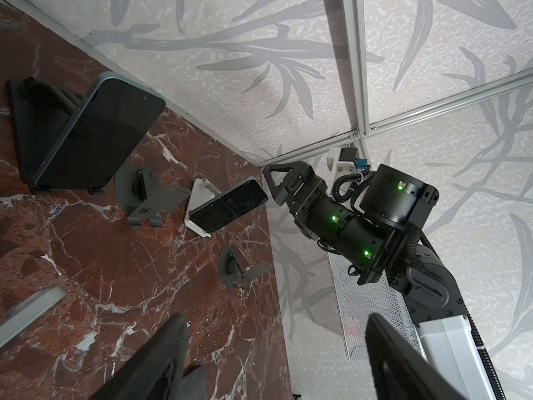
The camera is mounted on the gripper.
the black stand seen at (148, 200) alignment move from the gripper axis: 18 cm to the left, 7 cm down.
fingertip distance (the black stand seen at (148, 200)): 30 cm.
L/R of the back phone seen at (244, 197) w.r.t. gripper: Left.
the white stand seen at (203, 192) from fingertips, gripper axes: 16 cm to the left, 14 cm down, 40 cm forward.
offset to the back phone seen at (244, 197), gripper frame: 6 cm to the left, 11 cm down, 33 cm forward.
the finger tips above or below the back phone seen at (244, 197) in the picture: Below.
